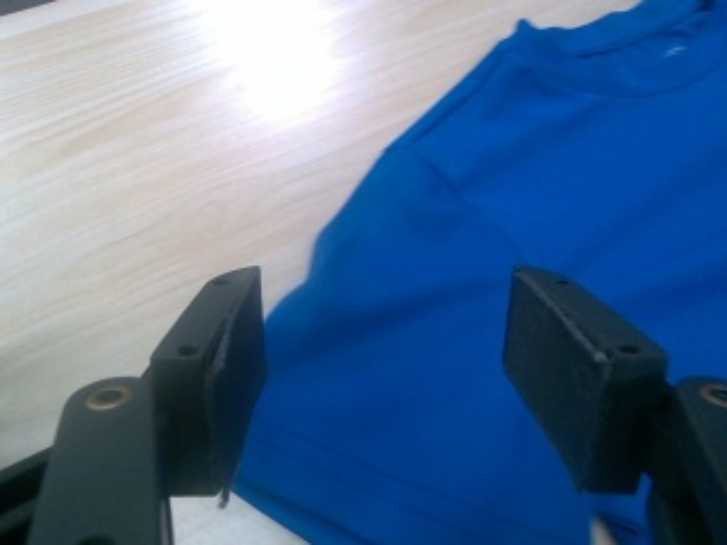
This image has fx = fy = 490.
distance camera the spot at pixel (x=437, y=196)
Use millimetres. About 201mm.
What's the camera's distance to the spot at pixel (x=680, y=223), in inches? About 7.9in.
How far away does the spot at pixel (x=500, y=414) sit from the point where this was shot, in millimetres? About 161mm.
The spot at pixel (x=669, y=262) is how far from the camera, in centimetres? About 19.1cm.
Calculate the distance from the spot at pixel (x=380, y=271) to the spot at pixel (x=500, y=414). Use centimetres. About 6.4cm.
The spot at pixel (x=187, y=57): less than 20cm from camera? No.
